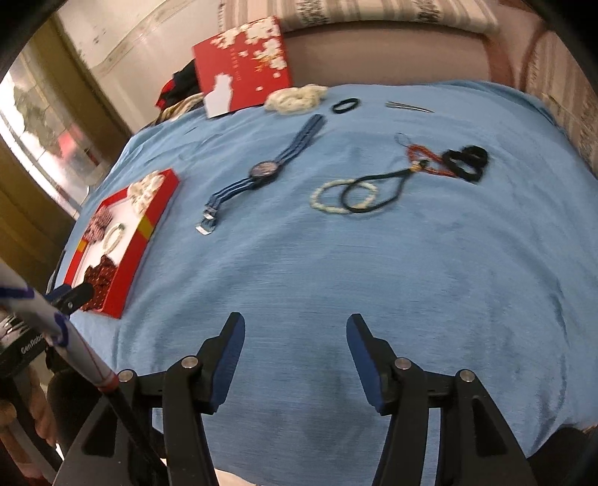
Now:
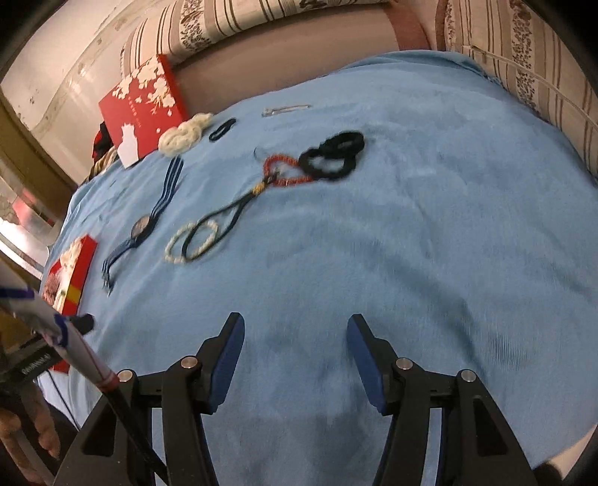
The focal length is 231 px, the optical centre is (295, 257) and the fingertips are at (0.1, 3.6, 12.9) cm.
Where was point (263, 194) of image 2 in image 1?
[415, 174]
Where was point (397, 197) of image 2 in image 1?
[516, 208]
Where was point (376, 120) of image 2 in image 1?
[492, 144]
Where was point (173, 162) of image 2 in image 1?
[315, 118]
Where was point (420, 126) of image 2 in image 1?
[522, 159]
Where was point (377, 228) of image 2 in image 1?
[513, 226]
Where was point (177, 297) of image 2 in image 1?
[340, 244]
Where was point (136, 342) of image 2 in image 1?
[276, 284]
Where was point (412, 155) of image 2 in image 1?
[519, 180]
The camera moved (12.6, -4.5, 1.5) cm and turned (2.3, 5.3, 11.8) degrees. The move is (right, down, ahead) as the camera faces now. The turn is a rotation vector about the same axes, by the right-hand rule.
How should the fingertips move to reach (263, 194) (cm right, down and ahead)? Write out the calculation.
Match in image 1: (415, 174)
Lens distortion: too large to triangulate
Estimated depth ≈ 21.9 cm
Right of the camera ≈ -3.1 cm
Down from the camera ≈ -6.2 cm
From the fingertips = (right, down, depth) - fingertips = (-3.1, -6.2, 21.9) - (0.1, 3.6, 12.9) = (-3.2, -9.8, 9.0) cm
Is that point where the fingertips would close? no
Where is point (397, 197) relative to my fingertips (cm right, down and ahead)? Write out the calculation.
Match in image 1: (516, 208)
Lens distortion: too large to triangulate
Estimated depth ≈ 16.4 cm
Right of the camera ≈ 8.0 cm
Down from the camera ≈ -4.7 cm
From the fingertips = (right, down, depth) - fingertips = (8.0, -4.7, 16.4) - (0.1, 3.6, 12.9) = (7.9, -8.3, 3.5) cm
Is that point where the fingertips would close? no
